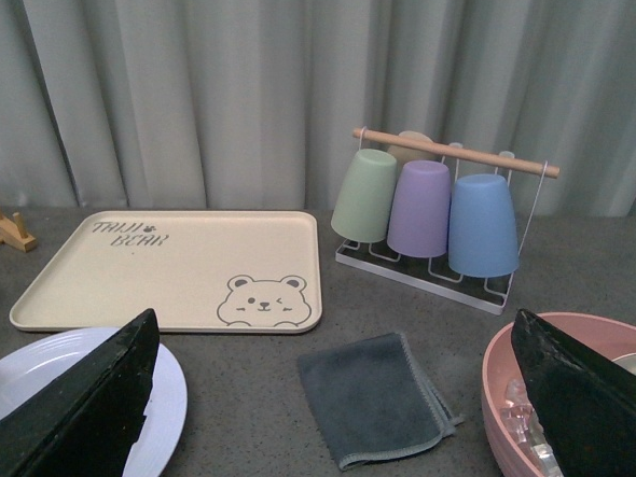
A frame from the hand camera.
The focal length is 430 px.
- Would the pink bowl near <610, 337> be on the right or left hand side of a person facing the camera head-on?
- left
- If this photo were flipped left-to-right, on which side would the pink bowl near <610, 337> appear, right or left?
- left
